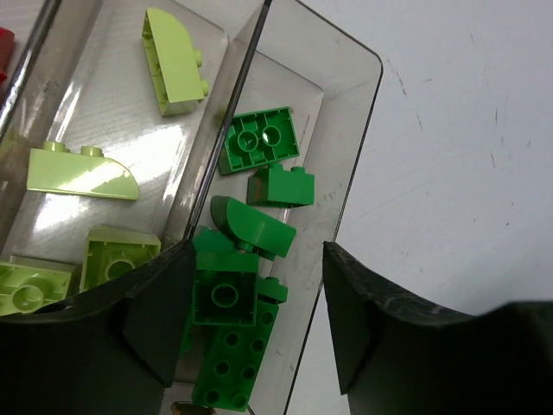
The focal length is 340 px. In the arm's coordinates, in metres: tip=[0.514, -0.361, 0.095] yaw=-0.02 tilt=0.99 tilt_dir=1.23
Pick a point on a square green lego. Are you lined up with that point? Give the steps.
Square green lego: at (225, 281)
Going straight down, the gripper lands at: (219, 242)
Offset right in the image ≈ -0.003 m
Offset up in the image ≈ -0.020 m
Image right, in the arm's axes = (cos(yaw), sin(yaw)) = (cos(-0.02), sin(-0.02)) = (1.000, -0.020)
Image up, in the arm's axes = (-sin(yaw), cos(yaw)) = (0.020, 1.000)
Move = offset right × image right + offset up × image up = -0.003 × (1.000, -0.020) + (-0.020) × (0.020, 1.000) = (-0.003, -0.020) m
Goal = tip + move = (0.514, -0.361) + (-0.003, -0.020) = (0.511, -0.381) m
Length of the move = √((-0.003)² + (-0.020)²) = 0.02022 m
Lined up (within 0.02 m)? 0.02022 ≥ 0.02, so no
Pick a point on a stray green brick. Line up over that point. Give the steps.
Stray green brick: at (235, 350)
Going straight down, the gripper lands at: (219, 242)
Offset right in the image ≈ 0.005 m
Offset up in the image ≈ -0.061 m
Image right, in the arm's axes = (cos(yaw), sin(yaw)) = (cos(-0.02), sin(-0.02)) = (1.000, -0.020)
Image up, in the arm's axes = (-sin(yaw), cos(yaw)) = (0.020, 1.000)
Move = offset right × image right + offset up × image up = 0.005 × (1.000, -0.020) + (-0.061) × (0.020, 1.000) = (0.004, -0.061) m
Goal = tip + move = (0.514, -0.361) + (0.004, -0.061) = (0.518, -0.422) m
Length of the move = √(0.004² + (-0.061)²) = 0.061 m
Lined up before the move (within 0.02 m)? 0.061 ≥ 0.02, so no
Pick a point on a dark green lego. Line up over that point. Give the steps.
Dark green lego: at (262, 136)
Going straight down, the gripper lands at: (219, 242)
Offset right in the image ≈ 0.024 m
Offset up in the image ≈ 0.063 m
Image right, in the arm's axes = (cos(yaw), sin(yaw)) = (cos(-0.02), sin(-0.02)) = (1.000, -0.020)
Image up, in the arm's axes = (-sin(yaw), cos(yaw)) = (0.020, 1.000)
Move = offset right × image right + offset up × image up = 0.024 × (1.000, -0.020) + 0.063 × (0.020, 1.000) = (0.025, 0.063) m
Goal = tip + move = (0.514, -0.361) + (0.025, 0.063) = (0.539, -0.298) m
Length of the move = √(0.025² + 0.063²) = 0.068 m
Lined up before the move (within 0.02 m)? 0.068 ≥ 0.02, so no
